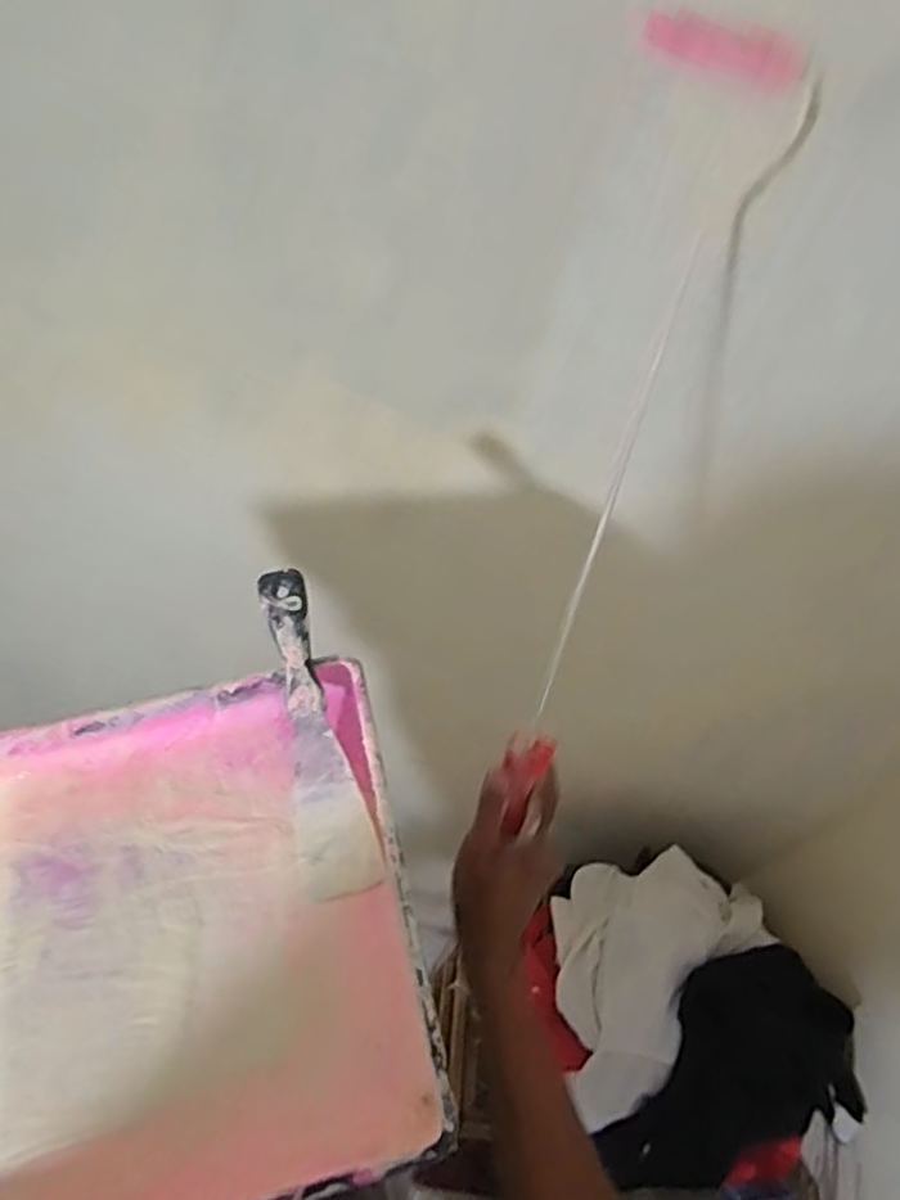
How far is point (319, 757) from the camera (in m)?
0.468
